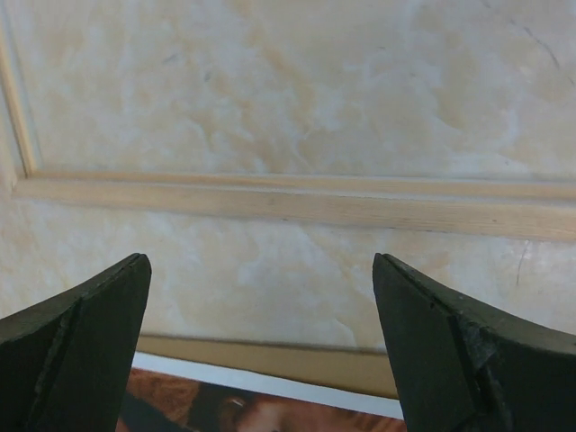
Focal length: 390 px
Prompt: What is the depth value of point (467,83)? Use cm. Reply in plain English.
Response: Somewhere near 17.2 centimeters.

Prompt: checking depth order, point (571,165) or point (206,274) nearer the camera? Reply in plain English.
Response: I'd say point (571,165).

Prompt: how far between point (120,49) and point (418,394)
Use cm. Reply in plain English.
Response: Straight line: 23.7 centimeters.

